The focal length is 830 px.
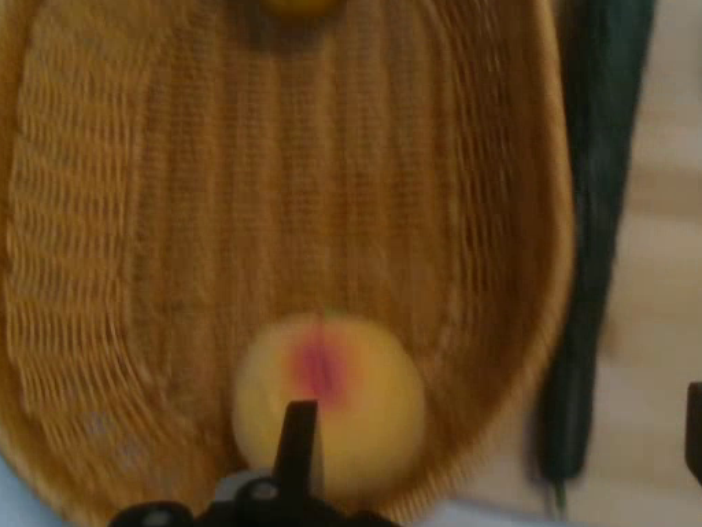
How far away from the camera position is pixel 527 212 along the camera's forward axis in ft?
1.16

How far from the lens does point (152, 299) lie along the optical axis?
16.27 inches

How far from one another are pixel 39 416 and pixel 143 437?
0.152 ft

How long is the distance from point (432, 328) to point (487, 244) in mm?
47

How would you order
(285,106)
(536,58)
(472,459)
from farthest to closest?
(285,106)
(536,58)
(472,459)

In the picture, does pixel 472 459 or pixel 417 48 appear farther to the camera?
pixel 417 48

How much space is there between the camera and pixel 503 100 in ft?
1.29

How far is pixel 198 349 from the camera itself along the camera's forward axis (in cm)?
40.1

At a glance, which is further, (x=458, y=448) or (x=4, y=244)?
(x=4, y=244)

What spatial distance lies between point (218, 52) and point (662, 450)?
298mm

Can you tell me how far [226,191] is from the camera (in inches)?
16.77

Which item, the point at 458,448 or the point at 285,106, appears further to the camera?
the point at 285,106

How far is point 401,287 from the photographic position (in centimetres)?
39.3

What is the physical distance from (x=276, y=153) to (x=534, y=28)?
0.476 ft

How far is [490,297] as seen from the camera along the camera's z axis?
37.7 centimetres

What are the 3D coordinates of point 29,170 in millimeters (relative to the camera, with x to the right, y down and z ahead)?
(-156, -45, 406)

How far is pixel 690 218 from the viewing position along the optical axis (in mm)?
381

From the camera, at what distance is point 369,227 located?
40.5 centimetres

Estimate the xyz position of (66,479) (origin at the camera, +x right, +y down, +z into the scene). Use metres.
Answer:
(-0.118, 0.090, 0.346)

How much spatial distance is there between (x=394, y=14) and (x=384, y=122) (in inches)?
2.42

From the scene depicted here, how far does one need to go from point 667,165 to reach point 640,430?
0.12 m

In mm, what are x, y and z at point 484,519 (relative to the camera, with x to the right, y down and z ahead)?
(58, 111, 358)

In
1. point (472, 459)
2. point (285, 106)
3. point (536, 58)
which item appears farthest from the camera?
point (285, 106)
